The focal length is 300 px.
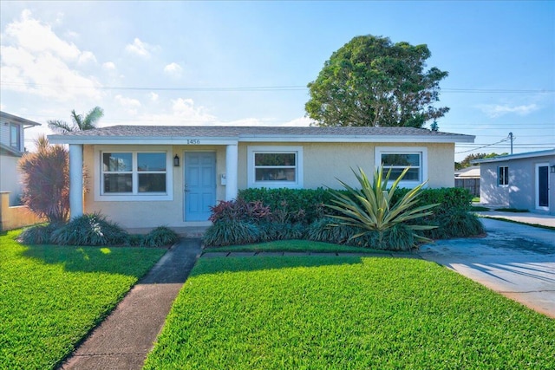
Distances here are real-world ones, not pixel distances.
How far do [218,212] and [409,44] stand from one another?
67.0ft

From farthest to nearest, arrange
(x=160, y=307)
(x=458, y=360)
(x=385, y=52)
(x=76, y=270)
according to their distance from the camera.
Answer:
(x=385, y=52), (x=76, y=270), (x=160, y=307), (x=458, y=360)

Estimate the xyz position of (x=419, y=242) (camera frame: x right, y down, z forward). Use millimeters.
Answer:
(3623, 1462, 7555)

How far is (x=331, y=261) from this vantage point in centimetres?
575

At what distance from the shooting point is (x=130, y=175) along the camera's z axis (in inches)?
378

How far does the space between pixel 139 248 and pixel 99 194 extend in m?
3.62

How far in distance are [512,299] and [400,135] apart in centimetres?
638

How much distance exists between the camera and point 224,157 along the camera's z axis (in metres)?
9.78

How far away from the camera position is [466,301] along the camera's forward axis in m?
3.81

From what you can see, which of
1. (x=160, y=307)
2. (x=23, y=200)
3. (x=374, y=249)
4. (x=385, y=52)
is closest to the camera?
(x=160, y=307)

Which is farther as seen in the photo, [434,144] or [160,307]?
[434,144]

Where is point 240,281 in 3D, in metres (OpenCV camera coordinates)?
(-0.57, 1.50, 4.60)

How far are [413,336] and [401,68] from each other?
843 inches

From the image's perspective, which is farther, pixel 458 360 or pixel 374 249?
pixel 374 249

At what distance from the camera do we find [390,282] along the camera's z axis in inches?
179

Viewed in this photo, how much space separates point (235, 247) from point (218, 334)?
3947mm

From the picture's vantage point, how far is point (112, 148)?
31.2 ft

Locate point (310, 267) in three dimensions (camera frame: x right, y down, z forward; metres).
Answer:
(0.60, 1.49, 5.35)

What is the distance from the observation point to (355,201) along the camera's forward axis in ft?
28.7

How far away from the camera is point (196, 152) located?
9867 millimetres

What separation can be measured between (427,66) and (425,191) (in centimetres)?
1703

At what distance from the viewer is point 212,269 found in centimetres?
520
